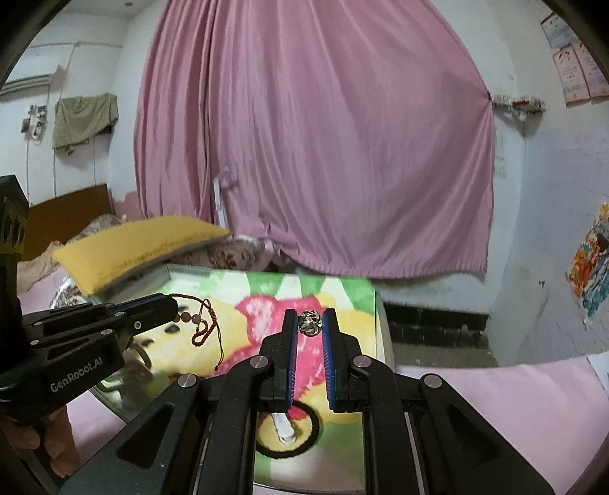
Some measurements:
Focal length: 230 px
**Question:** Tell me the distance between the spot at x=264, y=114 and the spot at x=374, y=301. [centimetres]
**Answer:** 119.2 cm

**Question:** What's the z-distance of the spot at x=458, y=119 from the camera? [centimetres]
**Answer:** 80.4 cm

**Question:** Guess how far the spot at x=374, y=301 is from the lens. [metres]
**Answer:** 0.281 m

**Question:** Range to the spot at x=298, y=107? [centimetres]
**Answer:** 102.0 cm

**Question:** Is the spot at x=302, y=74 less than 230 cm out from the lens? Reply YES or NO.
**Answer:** YES

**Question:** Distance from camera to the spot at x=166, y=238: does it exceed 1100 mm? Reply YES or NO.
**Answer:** NO

